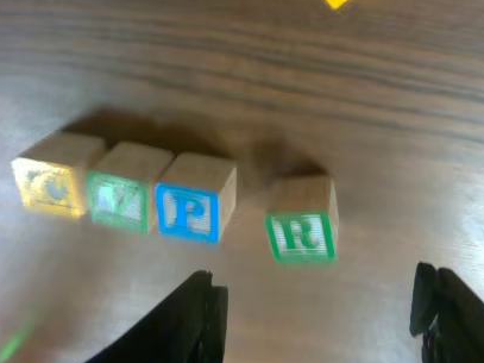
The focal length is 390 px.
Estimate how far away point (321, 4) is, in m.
0.15
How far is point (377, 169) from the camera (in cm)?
18.8
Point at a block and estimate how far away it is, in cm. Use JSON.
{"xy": [51, 167], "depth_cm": 17.8}
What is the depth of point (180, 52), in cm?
17.3
